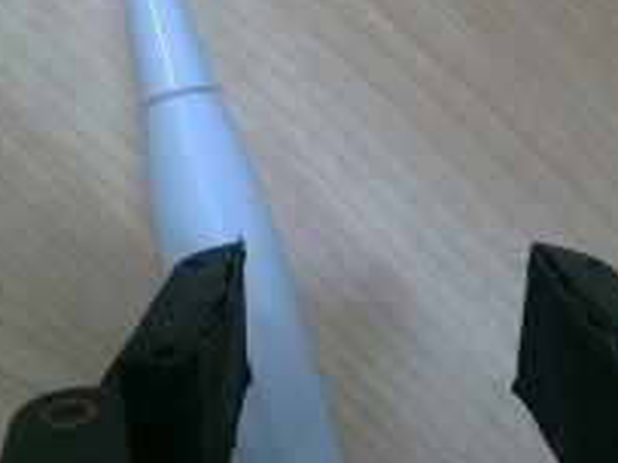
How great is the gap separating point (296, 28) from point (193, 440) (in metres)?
0.107

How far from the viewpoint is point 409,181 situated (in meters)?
0.153

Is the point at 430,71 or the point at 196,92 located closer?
the point at 196,92

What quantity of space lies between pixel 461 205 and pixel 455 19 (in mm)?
44

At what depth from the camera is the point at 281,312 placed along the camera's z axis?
0.409 ft

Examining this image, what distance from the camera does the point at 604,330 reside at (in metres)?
0.076

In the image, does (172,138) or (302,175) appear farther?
(302,175)

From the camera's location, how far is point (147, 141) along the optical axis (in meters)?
0.134

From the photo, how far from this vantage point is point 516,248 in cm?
15.5

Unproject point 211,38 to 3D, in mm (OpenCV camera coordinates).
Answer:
(-22, -43, 150)

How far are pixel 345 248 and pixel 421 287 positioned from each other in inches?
0.79

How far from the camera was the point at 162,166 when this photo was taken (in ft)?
0.428

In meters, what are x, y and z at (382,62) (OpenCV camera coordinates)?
(0.017, -0.039, 0.155)

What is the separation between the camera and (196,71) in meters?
0.132

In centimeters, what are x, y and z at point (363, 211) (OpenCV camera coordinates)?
(1.3, -0.4, 15.2)

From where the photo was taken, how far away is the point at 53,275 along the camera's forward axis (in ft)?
0.467

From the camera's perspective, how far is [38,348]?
14.1cm

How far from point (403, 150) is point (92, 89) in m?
0.070

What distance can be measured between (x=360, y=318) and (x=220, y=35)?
71mm

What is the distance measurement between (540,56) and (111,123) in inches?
4.00
